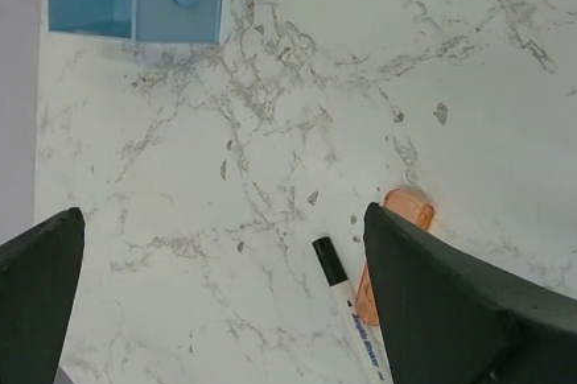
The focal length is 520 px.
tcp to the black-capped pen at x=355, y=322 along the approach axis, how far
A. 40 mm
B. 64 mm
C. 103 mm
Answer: A. 40 mm
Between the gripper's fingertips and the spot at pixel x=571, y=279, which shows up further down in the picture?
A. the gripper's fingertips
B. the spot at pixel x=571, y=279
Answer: B. the spot at pixel x=571, y=279
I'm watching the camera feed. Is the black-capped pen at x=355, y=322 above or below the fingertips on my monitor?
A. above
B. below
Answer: B. below
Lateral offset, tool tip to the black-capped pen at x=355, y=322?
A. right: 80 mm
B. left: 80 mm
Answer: A. right: 80 mm
